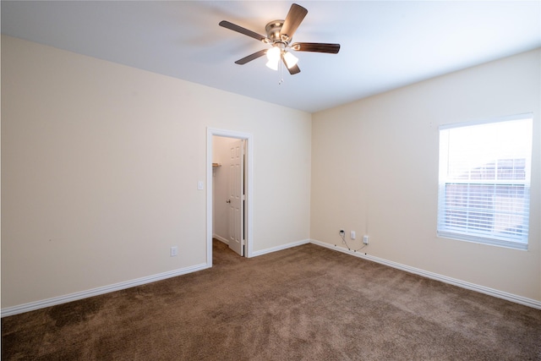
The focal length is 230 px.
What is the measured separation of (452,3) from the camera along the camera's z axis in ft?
5.72

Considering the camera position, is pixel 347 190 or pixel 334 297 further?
pixel 347 190

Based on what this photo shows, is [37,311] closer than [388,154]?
Yes

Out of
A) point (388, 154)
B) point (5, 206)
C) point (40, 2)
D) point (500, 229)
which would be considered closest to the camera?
point (40, 2)

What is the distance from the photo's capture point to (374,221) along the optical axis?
3.68 metres

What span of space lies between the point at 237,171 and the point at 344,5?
281cm

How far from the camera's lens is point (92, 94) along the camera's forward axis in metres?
2.55

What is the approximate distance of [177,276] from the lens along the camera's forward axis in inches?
123

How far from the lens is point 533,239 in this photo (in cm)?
235

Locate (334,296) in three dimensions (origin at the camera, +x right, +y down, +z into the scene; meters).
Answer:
(0.73, 1.33, 2.60)

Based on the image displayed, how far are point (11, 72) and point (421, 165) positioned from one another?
15.6 feet

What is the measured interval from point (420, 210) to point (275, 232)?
2.33 m

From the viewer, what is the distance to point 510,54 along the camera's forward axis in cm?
245

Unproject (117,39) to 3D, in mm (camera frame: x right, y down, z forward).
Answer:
(-1494, -1382, 2217)

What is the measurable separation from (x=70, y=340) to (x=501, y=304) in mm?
4163

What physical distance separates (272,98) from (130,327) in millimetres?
3520

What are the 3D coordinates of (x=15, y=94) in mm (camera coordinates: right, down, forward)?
(-2458, -832, 2184)

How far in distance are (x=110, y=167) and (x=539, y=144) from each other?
4.64 metres

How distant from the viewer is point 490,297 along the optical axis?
2572mm

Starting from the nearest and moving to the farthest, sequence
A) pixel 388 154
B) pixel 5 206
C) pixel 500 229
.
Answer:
pixel 5 206 → pixel 500 229 → pixel 388 154

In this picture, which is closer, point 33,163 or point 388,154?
point 33,163

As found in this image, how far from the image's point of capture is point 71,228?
96.3 inches

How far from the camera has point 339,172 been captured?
419 centimetres
